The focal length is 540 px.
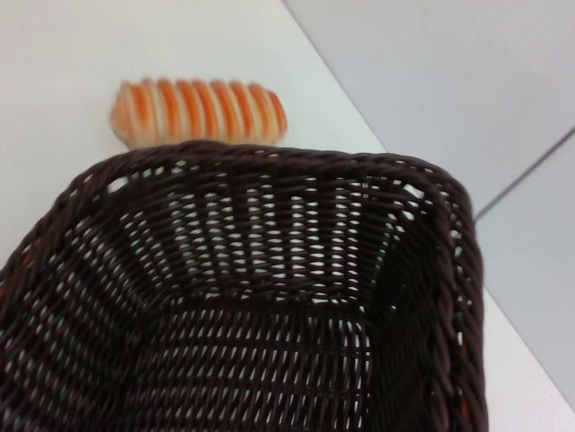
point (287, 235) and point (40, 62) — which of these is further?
point (40, 62)

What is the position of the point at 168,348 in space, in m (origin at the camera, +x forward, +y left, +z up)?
(0.368, 0.084, -0.089)

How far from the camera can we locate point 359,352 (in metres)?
0.375

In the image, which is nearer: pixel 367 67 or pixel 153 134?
pixel 153 134

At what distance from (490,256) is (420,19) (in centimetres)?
22.7

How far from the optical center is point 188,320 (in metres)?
0.381

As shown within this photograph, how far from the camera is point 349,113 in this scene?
58.4 centimetres

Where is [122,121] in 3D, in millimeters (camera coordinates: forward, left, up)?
(406, 127, 71)

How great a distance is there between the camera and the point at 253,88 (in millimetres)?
457

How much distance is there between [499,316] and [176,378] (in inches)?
12.22

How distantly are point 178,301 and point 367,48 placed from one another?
322mm

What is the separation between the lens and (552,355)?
0.486 m

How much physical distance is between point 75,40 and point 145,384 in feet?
1.005

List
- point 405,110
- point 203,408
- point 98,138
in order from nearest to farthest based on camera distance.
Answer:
1. point 203,408
2. point 98,138
3. point 405,110

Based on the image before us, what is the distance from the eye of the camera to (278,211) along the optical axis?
13.17 inches

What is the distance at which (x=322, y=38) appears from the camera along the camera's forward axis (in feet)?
1.969

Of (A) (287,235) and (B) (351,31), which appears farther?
(B) (351,31)

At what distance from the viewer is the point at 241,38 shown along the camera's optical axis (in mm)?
574

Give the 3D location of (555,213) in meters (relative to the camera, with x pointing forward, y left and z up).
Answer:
(0.440, -0.210, 0.003)

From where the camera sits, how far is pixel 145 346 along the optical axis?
1.212ft

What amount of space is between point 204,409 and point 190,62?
1.063 feet

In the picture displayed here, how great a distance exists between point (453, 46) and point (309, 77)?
0.168 meters

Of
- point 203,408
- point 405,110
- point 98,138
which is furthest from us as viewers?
point 405,110
